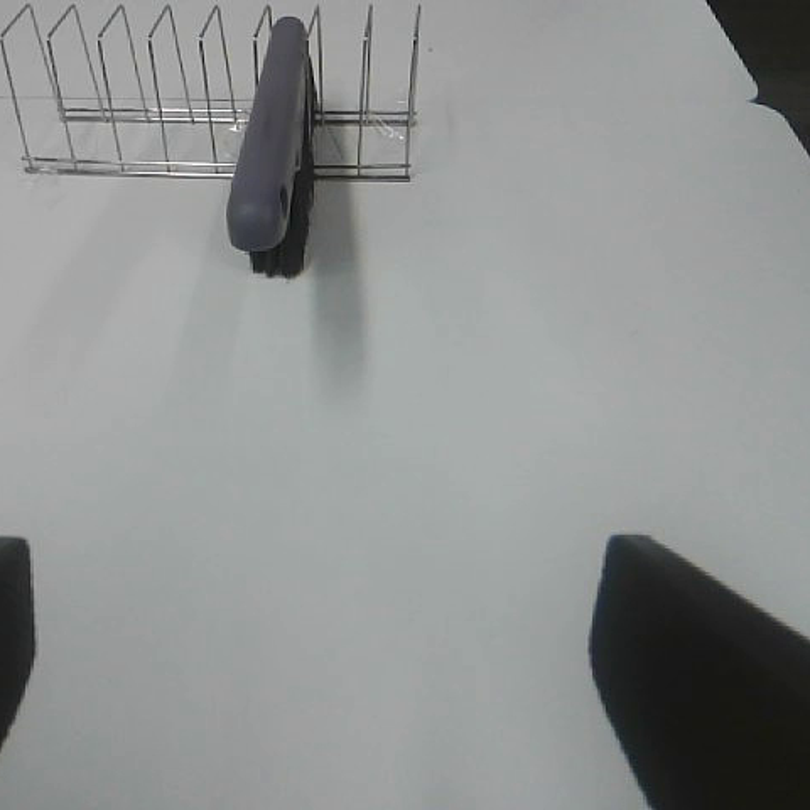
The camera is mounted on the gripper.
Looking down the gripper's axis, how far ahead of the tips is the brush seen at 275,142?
Around 0.36 meters.
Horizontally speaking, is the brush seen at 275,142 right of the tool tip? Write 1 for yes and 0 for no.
0
